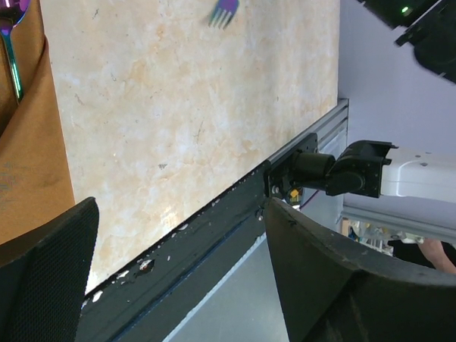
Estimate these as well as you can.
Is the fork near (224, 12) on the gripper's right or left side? Right
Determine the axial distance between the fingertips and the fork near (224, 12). 30.1 cm
